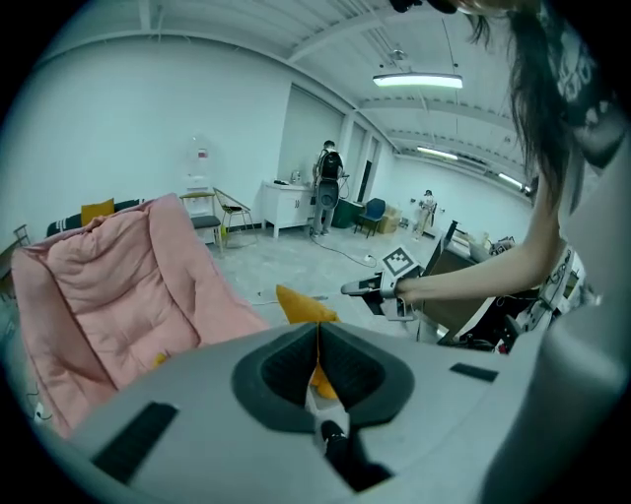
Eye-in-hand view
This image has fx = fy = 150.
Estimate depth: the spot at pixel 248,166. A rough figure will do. ~184 cm
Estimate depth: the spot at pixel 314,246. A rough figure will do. ~215 cm
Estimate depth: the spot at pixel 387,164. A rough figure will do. ~429 cm
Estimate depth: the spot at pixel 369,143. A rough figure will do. ~335 cm
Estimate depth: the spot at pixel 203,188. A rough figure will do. ~139 cm
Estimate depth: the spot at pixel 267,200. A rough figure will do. ~214 cm
